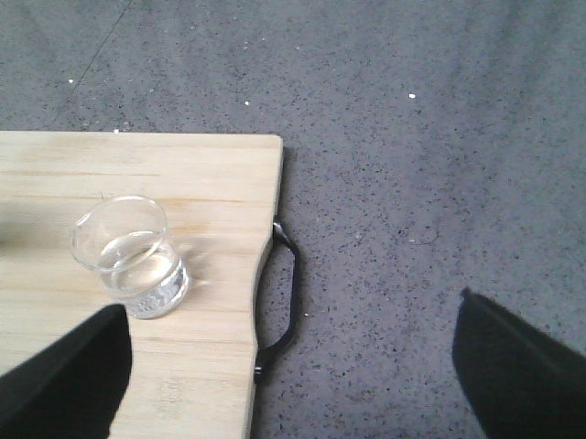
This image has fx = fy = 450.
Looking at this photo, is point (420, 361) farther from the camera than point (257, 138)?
no
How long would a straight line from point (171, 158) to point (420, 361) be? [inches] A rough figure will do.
That's roughly 9 inches.
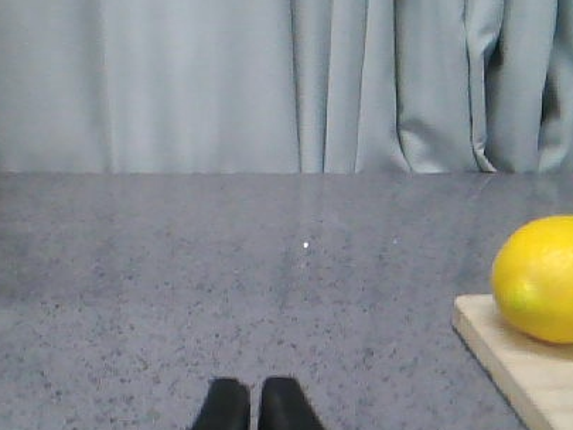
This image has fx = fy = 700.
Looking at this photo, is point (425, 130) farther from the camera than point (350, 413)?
yes
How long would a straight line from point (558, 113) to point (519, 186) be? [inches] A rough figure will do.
That's roughly 4 inches.
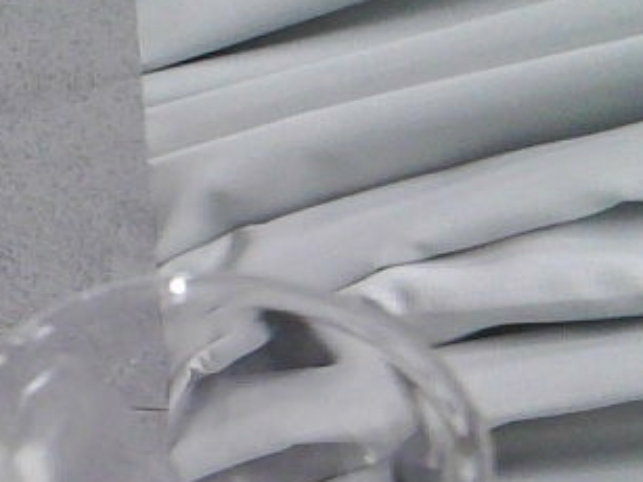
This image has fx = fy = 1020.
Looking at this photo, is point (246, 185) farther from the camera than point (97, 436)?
yes
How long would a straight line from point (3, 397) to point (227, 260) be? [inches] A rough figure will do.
That's roughly 19 inches.
